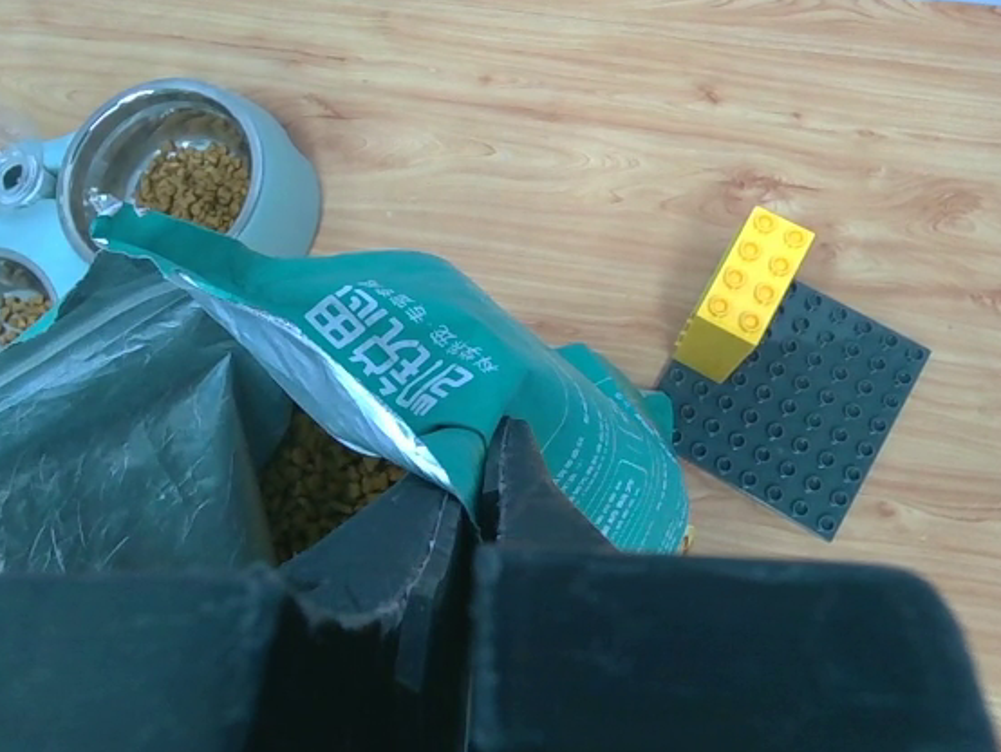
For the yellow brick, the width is 3.2 cm.
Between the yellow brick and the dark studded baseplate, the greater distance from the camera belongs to the dark studded baseplate.
